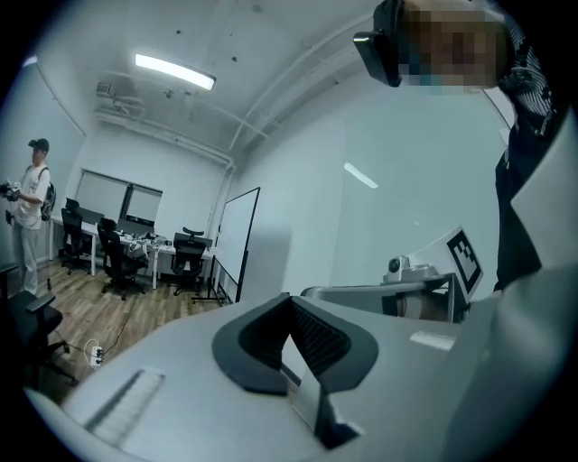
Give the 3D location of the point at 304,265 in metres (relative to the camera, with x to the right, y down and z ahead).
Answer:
(0.147, 0.331, 1.243)

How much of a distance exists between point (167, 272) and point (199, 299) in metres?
1.360

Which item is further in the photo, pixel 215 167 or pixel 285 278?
pixel 215 167

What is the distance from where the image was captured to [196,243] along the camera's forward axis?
2.210 metres

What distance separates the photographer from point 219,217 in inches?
126.28

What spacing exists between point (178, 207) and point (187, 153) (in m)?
1.324

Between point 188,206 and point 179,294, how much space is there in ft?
6.468

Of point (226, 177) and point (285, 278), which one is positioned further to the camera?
point (226, 177)

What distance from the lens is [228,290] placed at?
248.8 centimetres

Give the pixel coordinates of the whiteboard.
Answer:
(237, 239)

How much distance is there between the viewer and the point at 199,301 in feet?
6.751

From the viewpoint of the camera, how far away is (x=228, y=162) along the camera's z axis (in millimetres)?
3065

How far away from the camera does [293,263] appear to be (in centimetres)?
134.5

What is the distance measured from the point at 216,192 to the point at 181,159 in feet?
3.980

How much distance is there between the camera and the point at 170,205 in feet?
8.282

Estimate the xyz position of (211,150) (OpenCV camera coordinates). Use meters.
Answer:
(-1.796, -1.871, 2.662)

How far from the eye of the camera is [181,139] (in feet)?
7.194

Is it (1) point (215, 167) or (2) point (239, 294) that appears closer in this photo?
(2) point (239, 294)
